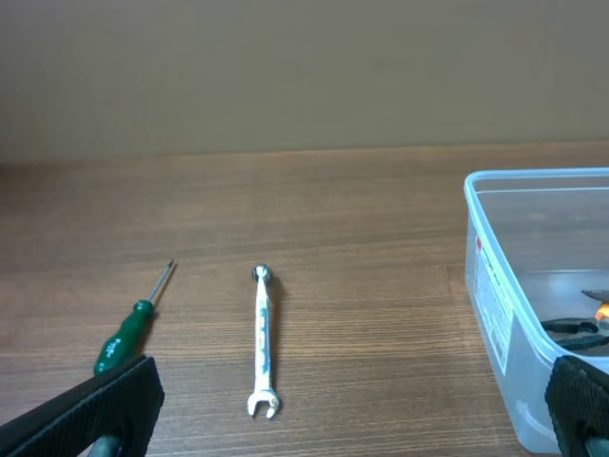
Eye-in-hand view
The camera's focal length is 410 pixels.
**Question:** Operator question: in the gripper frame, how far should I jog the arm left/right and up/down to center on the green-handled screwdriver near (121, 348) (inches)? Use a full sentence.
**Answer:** Aligning the claw with the green-handled screwdriver near (121, 348) in the gripper's own frame takes 6.7 in left and 5.3 in down.

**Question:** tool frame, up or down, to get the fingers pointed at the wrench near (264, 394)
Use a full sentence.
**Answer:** In the tool frame, the vertical direction toward the wrench near (264, 394) is down.

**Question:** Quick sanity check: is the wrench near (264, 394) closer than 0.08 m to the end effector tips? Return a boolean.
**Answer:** false

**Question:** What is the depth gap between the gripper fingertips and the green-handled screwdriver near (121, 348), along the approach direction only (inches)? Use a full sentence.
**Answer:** The green-handled screwdriver near (121, 348) lies ahead of the gripper tips, along the gripper axis, by 6.2 in.

